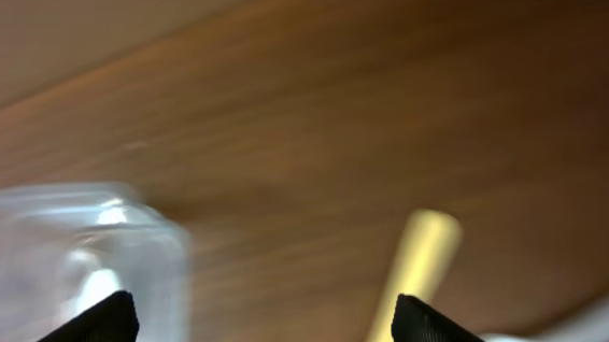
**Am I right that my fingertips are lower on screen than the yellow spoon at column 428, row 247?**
Yes.

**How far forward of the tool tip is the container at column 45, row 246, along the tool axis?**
17.6 cm along the approach axis.

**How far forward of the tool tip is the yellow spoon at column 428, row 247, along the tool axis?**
13.3 cm along the approach axis.

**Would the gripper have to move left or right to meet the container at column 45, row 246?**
Left.

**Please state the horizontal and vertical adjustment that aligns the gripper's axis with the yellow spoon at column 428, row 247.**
Shift 11.6 cm to the right and 7.4 cm down.

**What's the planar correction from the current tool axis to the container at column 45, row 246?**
In the gripper's frame, pointing the fingers straight at the container at column 45, row 246 calls for a shift of 19.0 cm to the left and 10.5 cm down.

